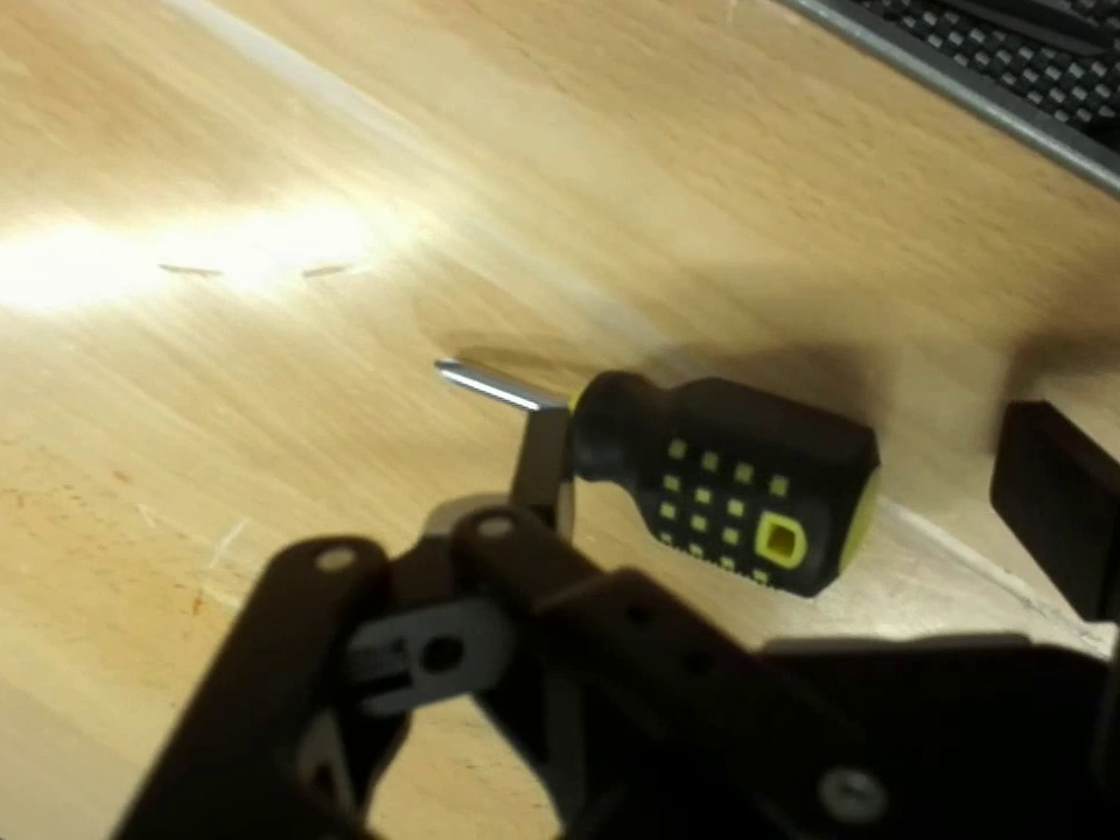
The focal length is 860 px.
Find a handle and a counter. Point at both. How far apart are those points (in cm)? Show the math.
Handle: at (743, 489), depth ≈ 15.0 cm
Counter: at (615, 198), depth ≈ 17.1 cm
Difference in the image plane ≈ 6.1 cm
Depth difference = 17.1 - 15.0 = 2.1 cm
Straight-line distance = √(difference in the image plane² + depth difference²) = √(6.1² + 2.1²) = 6.5 cm
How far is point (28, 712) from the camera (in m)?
0.33
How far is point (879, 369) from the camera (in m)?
0.17
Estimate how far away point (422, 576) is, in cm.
10.9
